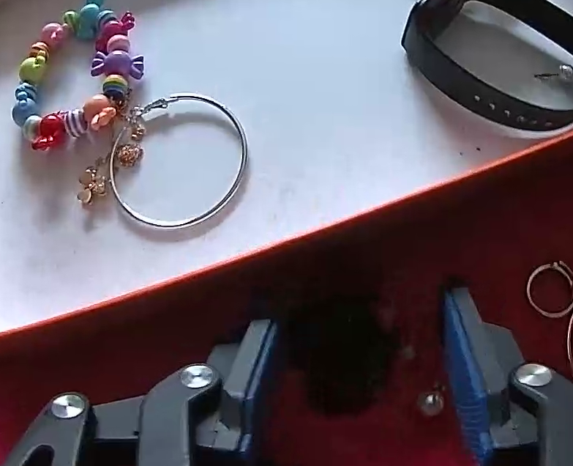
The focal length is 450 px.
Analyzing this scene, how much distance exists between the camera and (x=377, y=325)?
5.03 inches

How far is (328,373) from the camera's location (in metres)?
0.124

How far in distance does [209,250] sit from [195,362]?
3.5 centimetres

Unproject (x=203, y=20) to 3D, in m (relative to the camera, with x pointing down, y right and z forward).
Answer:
(-0.086, -0.037, 0.171)

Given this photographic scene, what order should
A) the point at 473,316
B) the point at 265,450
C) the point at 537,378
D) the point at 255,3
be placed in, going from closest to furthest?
the point at 537,378
the point at 473,316
the point at 265,450
the point at 255,3

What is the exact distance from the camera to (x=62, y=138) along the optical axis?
0.494ft

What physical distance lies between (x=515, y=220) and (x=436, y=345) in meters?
0.050

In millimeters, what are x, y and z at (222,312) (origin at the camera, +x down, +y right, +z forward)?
(24, -19, 132)

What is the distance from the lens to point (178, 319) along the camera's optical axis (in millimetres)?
132

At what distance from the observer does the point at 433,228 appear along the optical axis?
13.7cm

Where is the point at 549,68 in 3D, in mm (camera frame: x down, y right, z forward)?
(-67, 108, 154)

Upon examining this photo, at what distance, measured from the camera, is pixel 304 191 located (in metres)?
0.143

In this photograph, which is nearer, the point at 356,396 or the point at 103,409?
the point at 103,409

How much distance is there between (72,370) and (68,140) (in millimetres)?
83

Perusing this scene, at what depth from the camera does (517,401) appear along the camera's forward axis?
0.244 feet

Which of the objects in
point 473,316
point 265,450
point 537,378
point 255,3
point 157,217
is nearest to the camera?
point 537,378

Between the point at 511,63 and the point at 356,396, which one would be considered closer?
the point at 356,396

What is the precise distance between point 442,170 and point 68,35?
0.168m

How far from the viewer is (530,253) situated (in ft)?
0.431

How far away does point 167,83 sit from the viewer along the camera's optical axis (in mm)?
161

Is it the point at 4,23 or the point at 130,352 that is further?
the point at 4,23

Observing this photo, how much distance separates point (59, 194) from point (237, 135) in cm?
6.9

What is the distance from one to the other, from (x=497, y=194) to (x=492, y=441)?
3.66 inches
